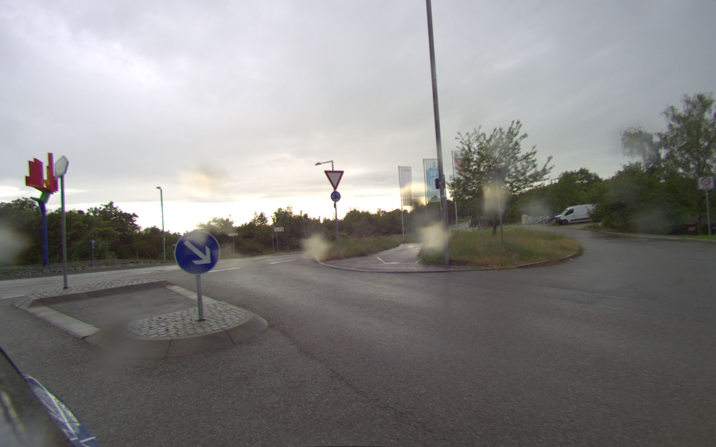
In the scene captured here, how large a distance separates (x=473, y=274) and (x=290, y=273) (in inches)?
198

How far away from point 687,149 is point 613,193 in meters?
8.79

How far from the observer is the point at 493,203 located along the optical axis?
2255 centimetres

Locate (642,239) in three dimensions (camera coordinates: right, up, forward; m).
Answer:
(24.42, -1.42, 31.35)

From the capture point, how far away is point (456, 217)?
3233 cm

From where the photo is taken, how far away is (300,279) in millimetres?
9459

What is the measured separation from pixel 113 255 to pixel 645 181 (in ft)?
181

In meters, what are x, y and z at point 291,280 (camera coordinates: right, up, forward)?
(-1.55, -1.44, 9.52)

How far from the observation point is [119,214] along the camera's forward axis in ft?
164

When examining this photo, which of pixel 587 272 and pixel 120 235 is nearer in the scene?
pixel 587 272

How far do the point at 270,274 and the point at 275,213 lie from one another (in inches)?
2526

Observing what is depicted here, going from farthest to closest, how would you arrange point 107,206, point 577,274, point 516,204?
point 107,206 > point 516,204 > point 577,274

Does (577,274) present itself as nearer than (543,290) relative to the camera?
No

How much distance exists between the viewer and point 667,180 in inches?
1362

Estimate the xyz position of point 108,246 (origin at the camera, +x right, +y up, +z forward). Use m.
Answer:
(-28.77, -2.82, 43.92)

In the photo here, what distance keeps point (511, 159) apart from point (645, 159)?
25.0 metres

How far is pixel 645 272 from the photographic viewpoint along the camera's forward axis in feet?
28.6

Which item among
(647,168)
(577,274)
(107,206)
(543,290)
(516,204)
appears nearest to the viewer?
(543,290)

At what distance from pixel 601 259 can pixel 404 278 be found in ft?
22.4

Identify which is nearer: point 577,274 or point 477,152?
point 577,274

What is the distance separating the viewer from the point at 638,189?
31114 mm

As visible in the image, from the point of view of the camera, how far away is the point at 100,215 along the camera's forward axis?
50.6m

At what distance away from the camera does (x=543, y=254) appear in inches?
438
